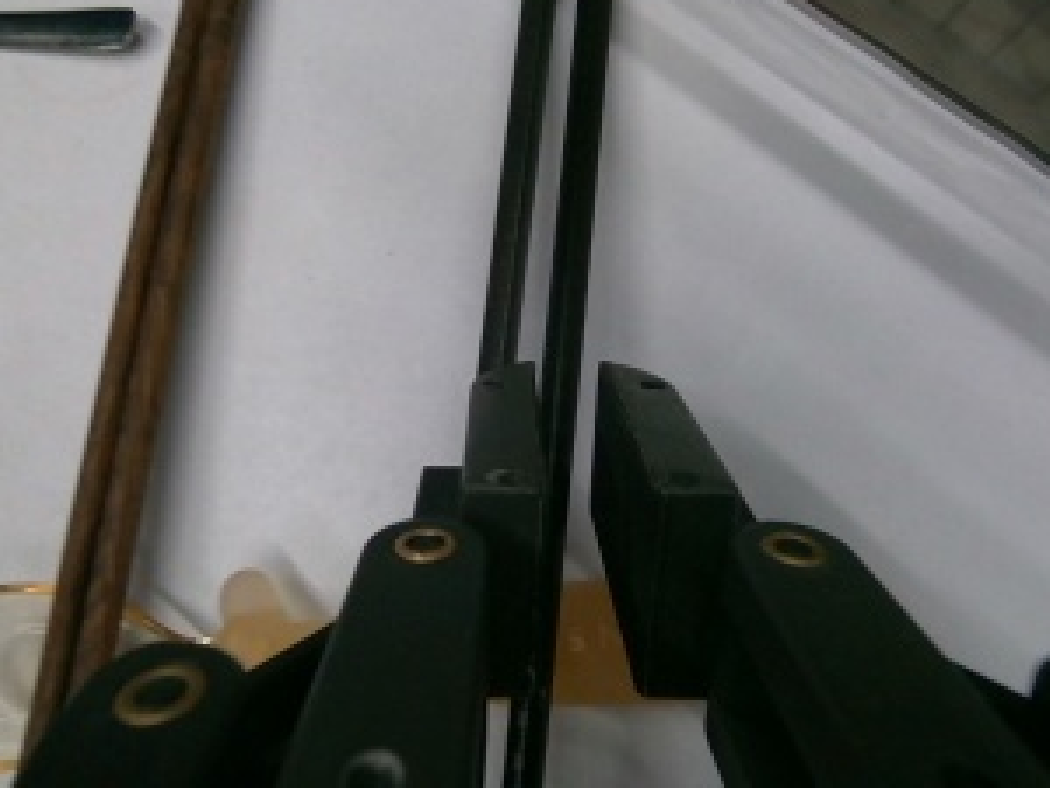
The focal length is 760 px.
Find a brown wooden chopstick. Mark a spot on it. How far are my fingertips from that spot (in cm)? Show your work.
Where the fingertips would meet: at (549, 412), depth ~ 11.2 cm
Brown wooden chopstick: at (204, 50), depth ~ 15.4 cm
Ahead = object depth - fingertip depth = 15.4 - 11.2 = 4.2 cm
Right of the fingertips ~ -6.7 cm
Down from the fingertips ~ -7.1 cm
Straight-line distance = sqrt(ahead**2 + right**2 + down**2) = sqrt(4.2**2 + (-6.7)**2 + (-7.1)**2) = 10.6 cm
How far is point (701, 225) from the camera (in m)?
0.138
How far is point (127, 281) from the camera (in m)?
0.138
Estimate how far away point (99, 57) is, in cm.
16.5
